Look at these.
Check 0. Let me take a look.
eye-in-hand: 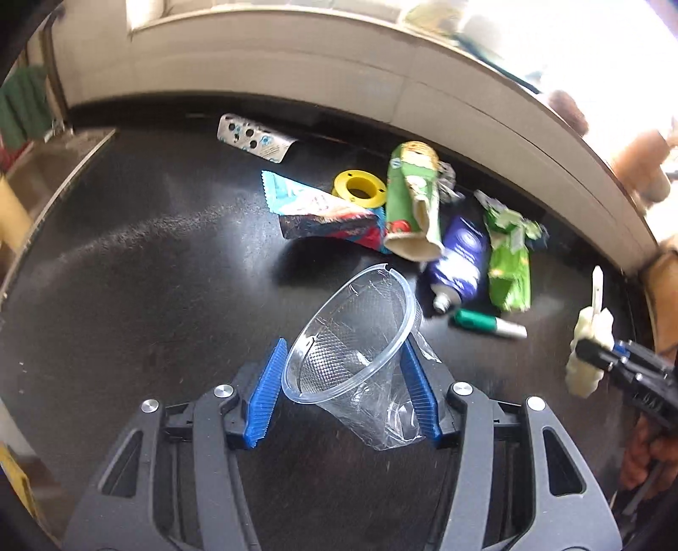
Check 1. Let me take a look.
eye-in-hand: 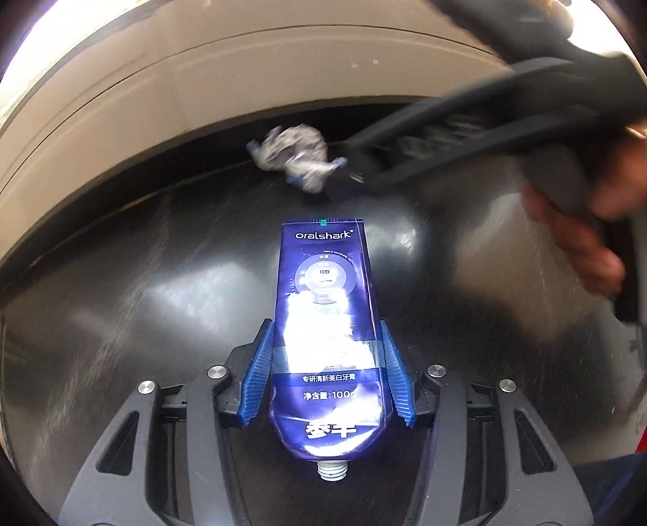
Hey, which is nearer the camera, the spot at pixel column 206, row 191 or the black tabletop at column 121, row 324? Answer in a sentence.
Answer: Checking the spot at pixel column 206, row 191 against the black tabletop at column 121, row 324, the one with less depth is the black tabletop at column 121, row 324.
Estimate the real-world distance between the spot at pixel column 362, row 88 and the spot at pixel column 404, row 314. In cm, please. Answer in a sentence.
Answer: The estimated distance from the spot at pixel column 404, row 314 to the spot at pixel column 362, row 88 is 19.3 cm.
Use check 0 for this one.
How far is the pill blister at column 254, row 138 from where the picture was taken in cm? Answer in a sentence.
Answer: In camera coordinates, the pill blister at column 254, row 138 has a depth of 27.2 cm.
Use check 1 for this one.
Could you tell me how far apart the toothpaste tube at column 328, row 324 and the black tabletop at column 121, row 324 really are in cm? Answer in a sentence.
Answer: Measured in 3D, the distance from the toothpaste tube at column 328, row 324 to the black tabletop at column 121, row 324 is 14.2 cm.
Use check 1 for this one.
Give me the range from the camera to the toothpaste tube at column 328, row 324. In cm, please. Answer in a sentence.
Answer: The distance from the camera to the toothpaste tube at column 328, row 324 is 10.8 cm.
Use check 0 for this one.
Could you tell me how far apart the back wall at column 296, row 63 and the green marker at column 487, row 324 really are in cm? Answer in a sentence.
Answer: The estimated distance from the green marker at column 487, row 324 to the back wall at column 296, row 63 is 36.8 cm.
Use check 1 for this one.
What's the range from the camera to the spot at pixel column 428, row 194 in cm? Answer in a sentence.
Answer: The spot at pixel column 428, row 194 has a depth from the camera of 18.0 cm.
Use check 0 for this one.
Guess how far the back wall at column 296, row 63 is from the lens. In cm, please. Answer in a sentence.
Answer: The estimated depth of the back wall at column 296, row 63 from the camera is 24.1 cm.
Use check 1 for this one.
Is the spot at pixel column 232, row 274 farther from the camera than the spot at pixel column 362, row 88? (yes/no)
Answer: No
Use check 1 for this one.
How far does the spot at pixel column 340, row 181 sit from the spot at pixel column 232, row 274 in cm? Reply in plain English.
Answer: Straight-line distance, the spot at pixel column 232, row 274 to the spot at pixel column 340, row 181: 10.7 cm.
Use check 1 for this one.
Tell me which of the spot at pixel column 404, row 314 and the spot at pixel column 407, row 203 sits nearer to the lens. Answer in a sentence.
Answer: Between the spot at pixel column 404, row 314 and the spot at pixel column 407, row 203, the one more in the foreground is the spot at pixel column 404, row 314.
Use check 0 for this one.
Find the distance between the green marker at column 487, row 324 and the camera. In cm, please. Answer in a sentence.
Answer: The green marker at column 487, row 324 sits 22.1 cm from the camera.
